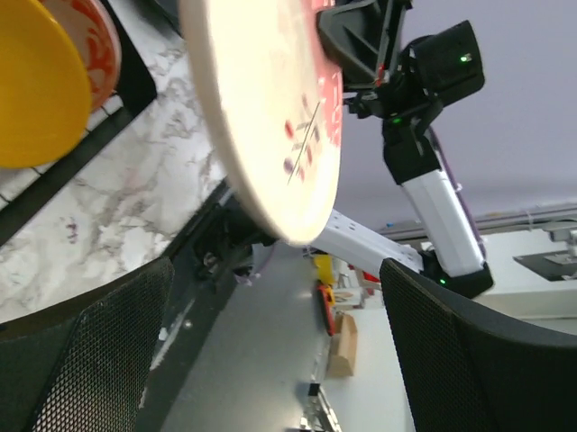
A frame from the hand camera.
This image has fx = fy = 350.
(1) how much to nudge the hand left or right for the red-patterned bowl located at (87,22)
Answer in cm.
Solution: Left by 14.1 centimeters
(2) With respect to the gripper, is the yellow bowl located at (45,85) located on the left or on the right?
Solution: Left
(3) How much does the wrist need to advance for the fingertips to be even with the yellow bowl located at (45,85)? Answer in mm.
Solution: 133 millimeters
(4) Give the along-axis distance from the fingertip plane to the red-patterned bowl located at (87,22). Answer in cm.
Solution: 19.1 centimeters
